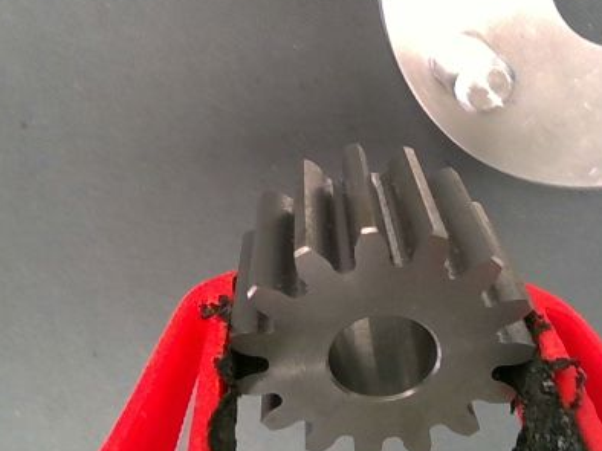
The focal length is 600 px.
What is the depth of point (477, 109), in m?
0.161
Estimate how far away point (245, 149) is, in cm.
17.9
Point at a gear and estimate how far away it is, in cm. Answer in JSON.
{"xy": [382, 304], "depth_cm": 7.7}
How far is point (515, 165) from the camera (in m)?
0.180
